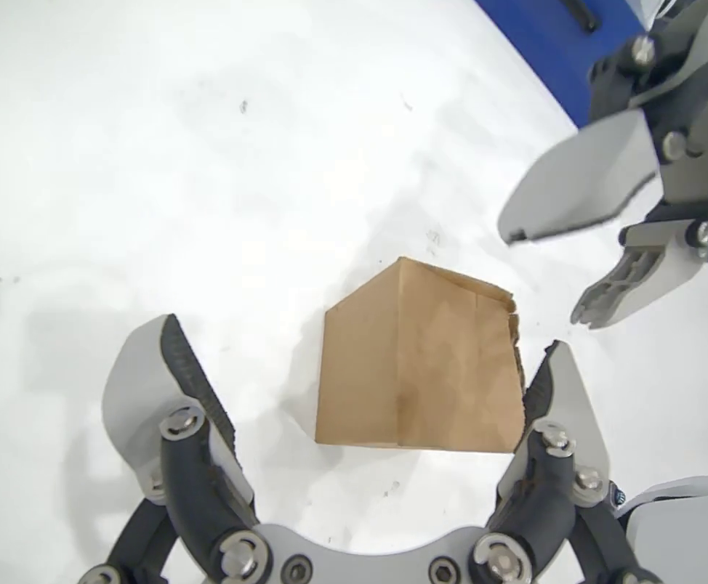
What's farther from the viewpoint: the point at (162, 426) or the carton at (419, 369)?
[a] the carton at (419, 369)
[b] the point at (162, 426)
[a]
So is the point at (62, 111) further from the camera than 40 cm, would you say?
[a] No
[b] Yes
[a]
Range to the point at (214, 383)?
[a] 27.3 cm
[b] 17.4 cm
[b]
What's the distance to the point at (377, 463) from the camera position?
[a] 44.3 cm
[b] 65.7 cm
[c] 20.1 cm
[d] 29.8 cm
[c]
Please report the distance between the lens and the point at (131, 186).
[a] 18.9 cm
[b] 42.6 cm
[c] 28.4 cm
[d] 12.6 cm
[a]
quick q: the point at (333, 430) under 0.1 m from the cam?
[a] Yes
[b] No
[b]
